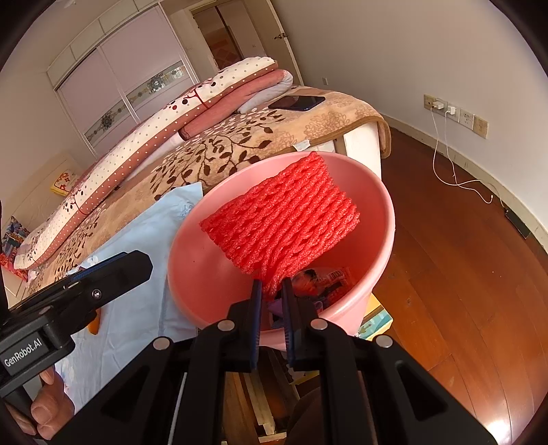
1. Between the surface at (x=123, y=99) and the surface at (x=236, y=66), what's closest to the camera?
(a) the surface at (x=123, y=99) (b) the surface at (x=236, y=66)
b
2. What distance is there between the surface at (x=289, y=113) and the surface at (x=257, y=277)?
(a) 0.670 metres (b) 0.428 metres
b
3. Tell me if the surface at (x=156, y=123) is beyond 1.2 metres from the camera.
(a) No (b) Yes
a
